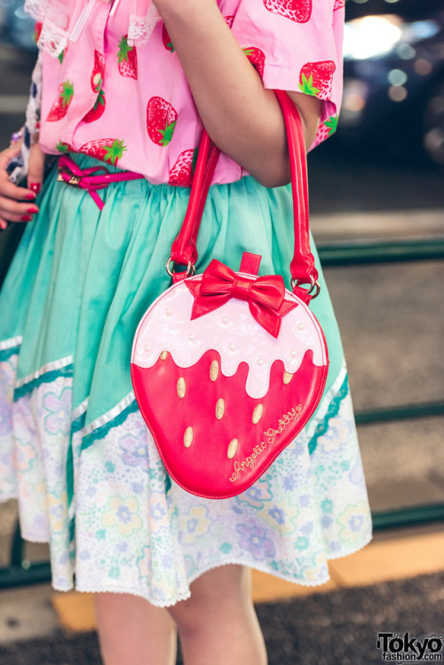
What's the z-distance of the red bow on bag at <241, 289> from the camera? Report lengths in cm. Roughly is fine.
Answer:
The camera is 120 cm from the red bow on bag at <241, 289>.
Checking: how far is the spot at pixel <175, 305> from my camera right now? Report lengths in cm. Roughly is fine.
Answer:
Roughly 122 cm from the viewpoint.
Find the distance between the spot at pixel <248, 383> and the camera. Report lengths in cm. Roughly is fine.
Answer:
Roughly 121 cm from the viewpoint.
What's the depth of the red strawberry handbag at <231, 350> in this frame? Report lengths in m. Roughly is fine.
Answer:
1.22 m.
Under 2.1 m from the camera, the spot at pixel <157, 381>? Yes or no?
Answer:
Yes.
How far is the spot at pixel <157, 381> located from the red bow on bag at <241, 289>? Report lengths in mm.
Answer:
About 141 mm.
